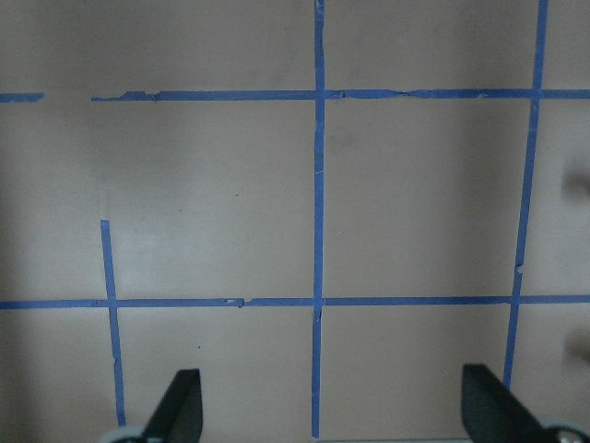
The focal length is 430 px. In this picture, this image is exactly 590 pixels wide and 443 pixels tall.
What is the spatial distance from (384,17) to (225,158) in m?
0.228

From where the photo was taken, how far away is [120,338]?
525mm

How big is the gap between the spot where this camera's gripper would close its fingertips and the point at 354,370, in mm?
402

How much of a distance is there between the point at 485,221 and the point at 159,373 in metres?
0.437

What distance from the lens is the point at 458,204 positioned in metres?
0.495

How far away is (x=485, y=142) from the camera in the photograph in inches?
18.96

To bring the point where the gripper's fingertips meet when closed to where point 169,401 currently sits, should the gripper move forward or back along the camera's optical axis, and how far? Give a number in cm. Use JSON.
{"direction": "back", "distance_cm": 3.7}

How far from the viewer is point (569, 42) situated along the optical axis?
0.460 meters

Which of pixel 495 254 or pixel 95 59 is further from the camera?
pixel 495 254

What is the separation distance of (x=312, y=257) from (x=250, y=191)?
10.7 cm

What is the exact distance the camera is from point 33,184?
0.487m

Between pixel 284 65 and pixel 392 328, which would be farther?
pixel 392 328

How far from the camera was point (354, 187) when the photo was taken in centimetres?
49.1

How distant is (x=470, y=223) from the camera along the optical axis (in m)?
0.500

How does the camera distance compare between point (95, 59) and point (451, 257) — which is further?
point (451, 257)

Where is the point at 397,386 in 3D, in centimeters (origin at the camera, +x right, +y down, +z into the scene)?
(12.7, 20.8, 54.1)

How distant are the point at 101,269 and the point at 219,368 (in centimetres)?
18.7

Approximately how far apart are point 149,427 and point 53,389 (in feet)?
1.734

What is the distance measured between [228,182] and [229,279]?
116 millimetres

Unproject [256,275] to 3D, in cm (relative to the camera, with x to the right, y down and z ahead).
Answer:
(-4.8, 6.4, 51.1)

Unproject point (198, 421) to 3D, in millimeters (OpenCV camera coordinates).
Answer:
(-32, 66, 141)

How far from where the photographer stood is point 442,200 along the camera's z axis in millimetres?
495

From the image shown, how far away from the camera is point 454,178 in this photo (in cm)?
48.9

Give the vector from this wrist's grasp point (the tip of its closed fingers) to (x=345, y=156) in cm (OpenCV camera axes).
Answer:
(4.3, -13.1, 32.3)

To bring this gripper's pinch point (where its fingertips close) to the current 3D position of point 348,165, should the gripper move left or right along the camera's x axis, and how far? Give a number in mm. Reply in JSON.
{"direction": "right", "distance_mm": 47}
